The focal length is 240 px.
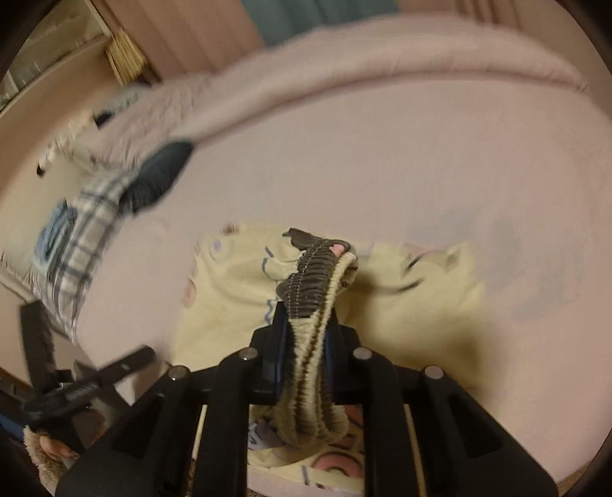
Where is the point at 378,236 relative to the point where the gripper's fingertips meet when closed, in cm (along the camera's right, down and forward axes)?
(6.3, -4.9, 8.0)

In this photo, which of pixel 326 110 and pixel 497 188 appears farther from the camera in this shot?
pixel 326 110

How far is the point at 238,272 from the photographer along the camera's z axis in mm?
223

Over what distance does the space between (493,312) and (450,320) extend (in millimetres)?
43

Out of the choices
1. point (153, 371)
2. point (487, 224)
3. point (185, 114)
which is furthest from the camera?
point (185, 114)

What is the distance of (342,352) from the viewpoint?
80 mm

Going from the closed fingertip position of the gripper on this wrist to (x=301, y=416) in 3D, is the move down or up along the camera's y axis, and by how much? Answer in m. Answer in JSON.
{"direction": "down", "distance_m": 0.032}

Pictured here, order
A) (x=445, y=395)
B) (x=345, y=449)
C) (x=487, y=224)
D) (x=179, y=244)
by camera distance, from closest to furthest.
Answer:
(x=445, y=395), (x=345, y=449), (x=487, y=224), (x=179, y=244)

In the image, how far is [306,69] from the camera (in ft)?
1.374

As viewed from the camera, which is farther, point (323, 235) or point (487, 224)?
point (323, 235)

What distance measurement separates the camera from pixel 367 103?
0.352 m

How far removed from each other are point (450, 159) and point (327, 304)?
22.5 cm

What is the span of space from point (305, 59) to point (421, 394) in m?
0.667

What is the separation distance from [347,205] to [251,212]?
0.134 m

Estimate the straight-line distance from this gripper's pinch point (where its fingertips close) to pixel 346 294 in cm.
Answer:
5.2

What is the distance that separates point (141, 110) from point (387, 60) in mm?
1108

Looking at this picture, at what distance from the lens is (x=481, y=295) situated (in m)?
0.125

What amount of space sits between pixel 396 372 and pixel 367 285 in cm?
10.4

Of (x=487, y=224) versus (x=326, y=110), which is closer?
(x=487, y=224)

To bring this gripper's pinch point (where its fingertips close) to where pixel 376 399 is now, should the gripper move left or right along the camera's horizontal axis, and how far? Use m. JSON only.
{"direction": "right", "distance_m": 0.018}

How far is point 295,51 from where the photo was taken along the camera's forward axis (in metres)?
0.632

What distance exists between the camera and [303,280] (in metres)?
0.115

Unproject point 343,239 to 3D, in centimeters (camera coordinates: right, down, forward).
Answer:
(3.4, -1.1, 22.3)

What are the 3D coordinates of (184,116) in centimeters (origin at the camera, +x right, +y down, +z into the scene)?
(-54.4, -58.7, 80.2)

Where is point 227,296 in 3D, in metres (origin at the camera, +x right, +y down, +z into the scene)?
(-0.081, 0.046, 0.222)

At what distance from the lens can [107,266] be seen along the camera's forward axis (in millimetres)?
500

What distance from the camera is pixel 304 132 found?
37.7 centimetres
